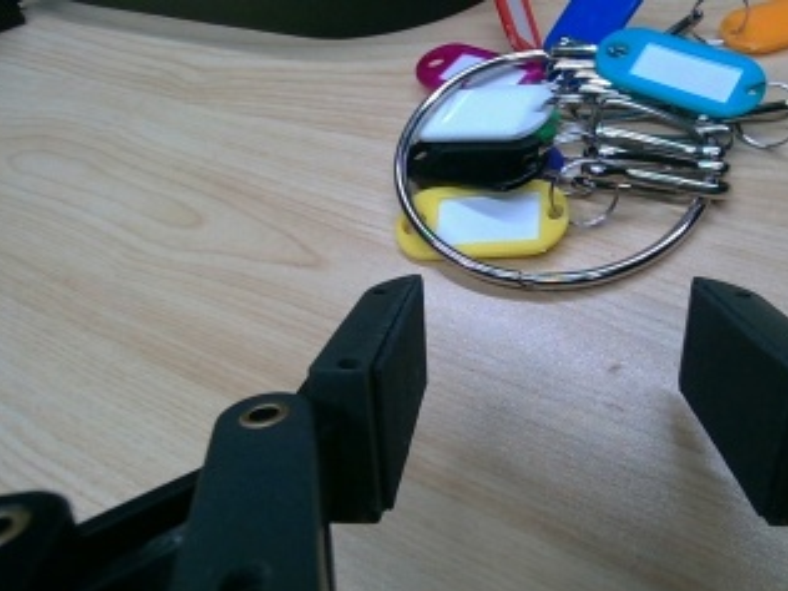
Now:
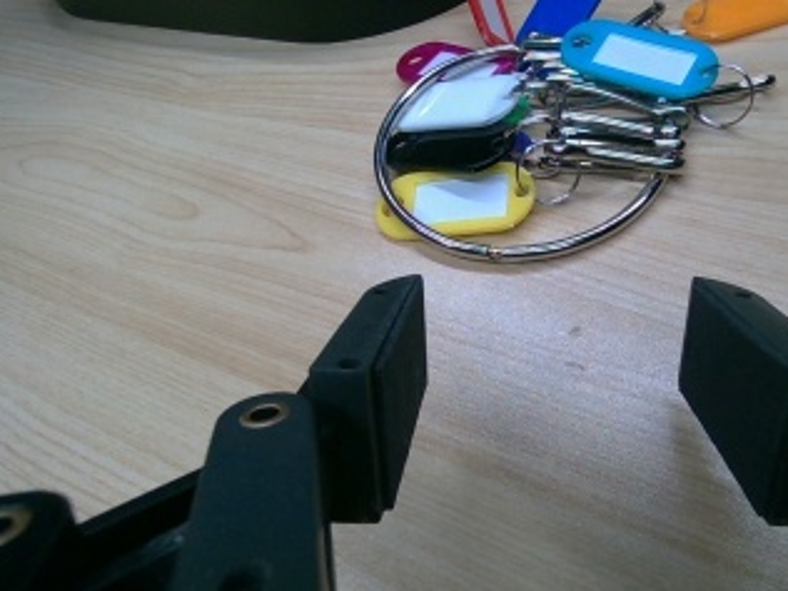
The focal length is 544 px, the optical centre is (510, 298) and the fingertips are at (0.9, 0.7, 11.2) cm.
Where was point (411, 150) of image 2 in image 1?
[433, 162]
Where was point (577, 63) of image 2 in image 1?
[612, 74]
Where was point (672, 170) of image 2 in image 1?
[715, 195]
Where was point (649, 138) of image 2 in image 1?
[690, 158]
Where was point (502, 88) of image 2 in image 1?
[533, 99]
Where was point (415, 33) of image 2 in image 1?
[433, 32]
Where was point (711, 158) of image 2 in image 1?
[756, 182]
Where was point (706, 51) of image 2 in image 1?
[753, 66]
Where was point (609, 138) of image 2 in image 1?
[648, 158]
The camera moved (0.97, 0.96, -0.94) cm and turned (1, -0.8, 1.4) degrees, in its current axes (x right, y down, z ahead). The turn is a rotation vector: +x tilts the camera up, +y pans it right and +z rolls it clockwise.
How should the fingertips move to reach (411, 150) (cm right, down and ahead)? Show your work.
Match in image 1: (433, 162)
Lens distortion: small
With the camera's turn undone = (433, 162) rotated by (-1, 0.8, -1.4) degrees = (438, 174)
Shift in x = 438 − 411 = 27 px
Pixels from centre = 438 − 510 = -72 px
Depth = (focal length × move right − pixels from centre × move ahead) ÷ shift = (544 × 0.97 − (-72) × (-0.94)) ÷ 27 = (527.68 − 67.68) ÷ 27 = 460 ÷ 27 = 17.0 cm
Right of the camera = (x − centre x) × depth ÷ focal length = (411 − 510) × 17.0 ÷ 544 = -3.1 cm
Down from the camera = (y − centre y) × depth ÷ focal length = (150 − 298) × 17.0 ÷ 544 = -4.6 cm
From the fingertips = (right, down, depth) − fingertips = (-3.1, -4.6, 17.0) − (0.9, 0.7, 11.2) = (-4.0, -5.3, 5.8) cm
Is that point where the fingertips would close? no
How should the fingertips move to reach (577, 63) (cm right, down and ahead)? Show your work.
Match in image 1: (612, 74)
Lens distortion: small
With the camera's turn undone = (612, 74) rotated by (-1, 0.8, -1.4) degrees = (614, 82)
Shift in x = 614 − 577 = 37 px
Pixels from centre = 614 − 510 = 104 px
Depth = (focal length × move right − pixels from centre × move ahead) ÷ shift = (544 × 0.97 − 104 × (-0.94)) ÷ 37 = (527.68 − (-97.76)) ÷ 37 = 625.44 ÷ 37 = 16.9 cm
Right of the camera = (x − centre x) × depth ÷ focal length = (577 − 510) × 16.9 ÷ 544 = 2.1 cm
Down from the camera = (y − centre y) × depth ÷ focal length = (63 − 298) × 16.9 ÷ 544 = -7.3 cm
From the fingertips = (right, down, depth) − fingertips = (2.1, -7.3, 16.9) − (0.9, 0.7, 11.2) = (1.2, -8.0, 5.7) cm
Is that point where the fingertips would close? no
